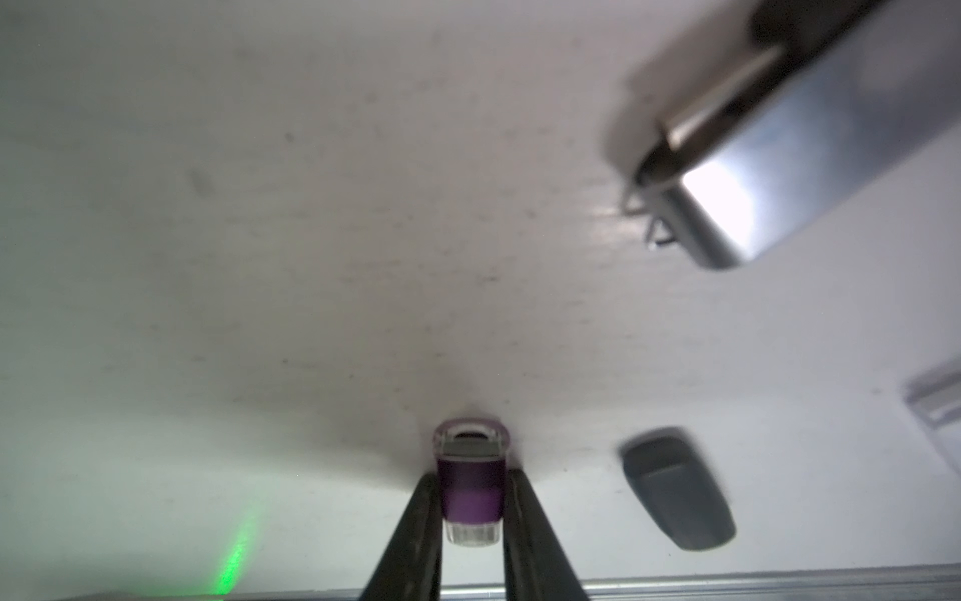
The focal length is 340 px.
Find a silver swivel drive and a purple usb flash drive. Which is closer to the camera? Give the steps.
Silver swivel drive: pixel (781, 157), depth ≈ 3.5 cm
Purple usb flash drive: pixel (471, 494), depth ≈ 8.3 cm
Comparison: 3.5 < 8.3
Closer: silver swivel drive
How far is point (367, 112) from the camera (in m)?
0.04
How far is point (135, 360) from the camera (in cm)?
6.6
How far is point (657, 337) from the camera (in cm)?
6.3
